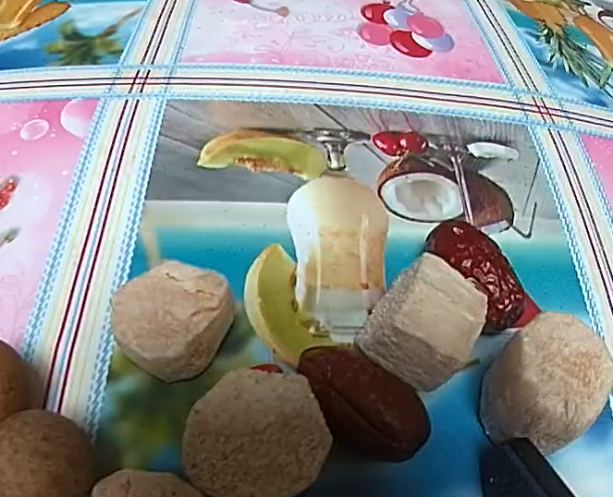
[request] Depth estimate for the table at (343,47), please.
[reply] 20.9 cm
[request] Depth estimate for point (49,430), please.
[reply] 9.0 cm
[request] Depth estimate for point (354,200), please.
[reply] 15.7 cm
